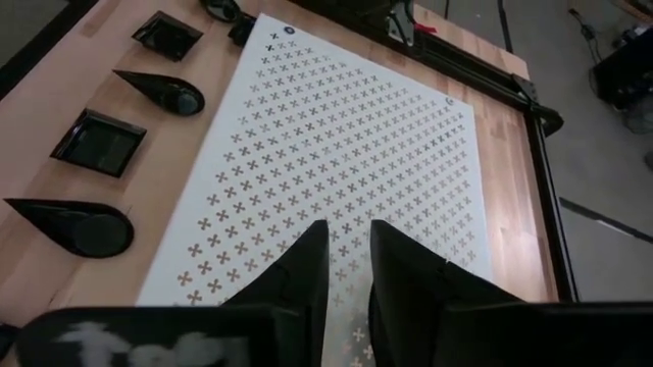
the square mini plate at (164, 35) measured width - 6.0 cm
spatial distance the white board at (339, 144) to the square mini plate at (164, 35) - 30.8 cm
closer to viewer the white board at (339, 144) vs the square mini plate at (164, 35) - The white board
